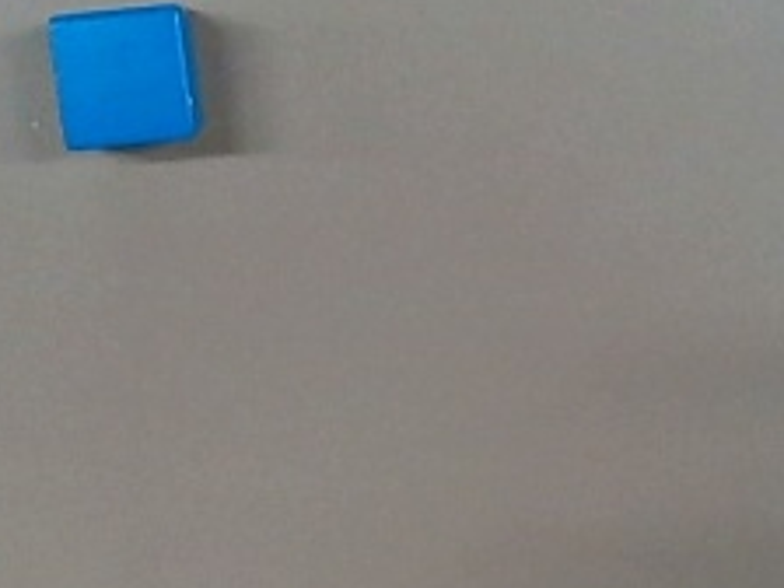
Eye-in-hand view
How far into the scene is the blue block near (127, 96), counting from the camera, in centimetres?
50.5
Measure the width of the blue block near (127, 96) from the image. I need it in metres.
0.051
